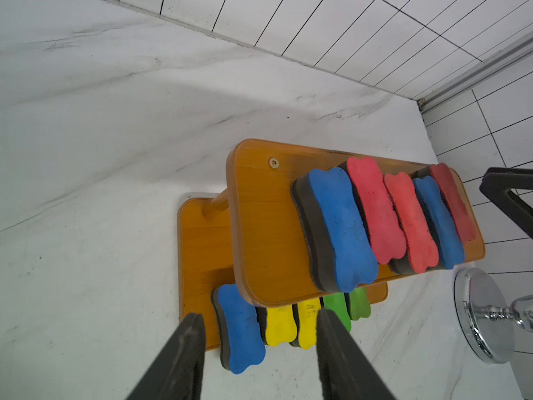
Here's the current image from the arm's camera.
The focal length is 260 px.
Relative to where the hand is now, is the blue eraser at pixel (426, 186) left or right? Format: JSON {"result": "right"}
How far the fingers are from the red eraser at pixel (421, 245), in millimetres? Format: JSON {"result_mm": 160}
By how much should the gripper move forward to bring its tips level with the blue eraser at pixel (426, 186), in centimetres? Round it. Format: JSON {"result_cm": 13}
